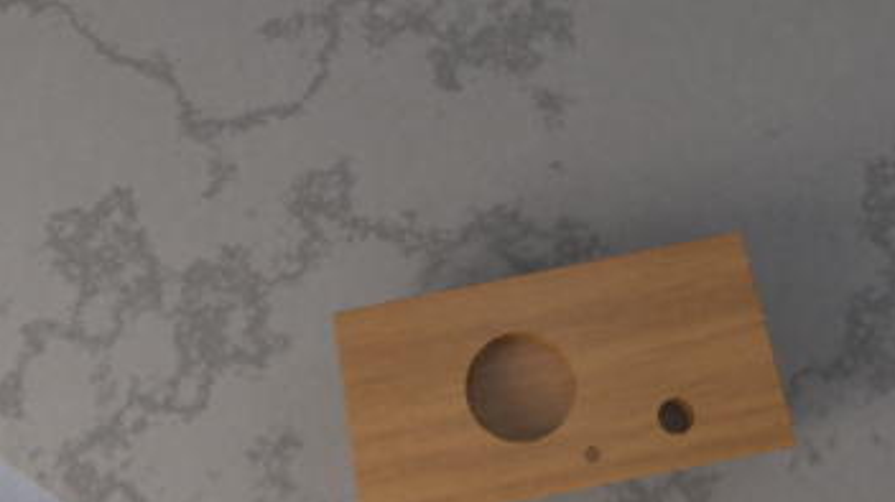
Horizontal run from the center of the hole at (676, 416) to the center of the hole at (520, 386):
5.7 cm
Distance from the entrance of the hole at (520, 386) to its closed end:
1.5 cm
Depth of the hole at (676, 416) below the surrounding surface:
1.5 cm
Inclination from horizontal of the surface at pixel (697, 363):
0 deg
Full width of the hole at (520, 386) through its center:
4.1 cm
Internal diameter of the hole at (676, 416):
1.3 cm
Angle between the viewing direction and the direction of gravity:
19 deg
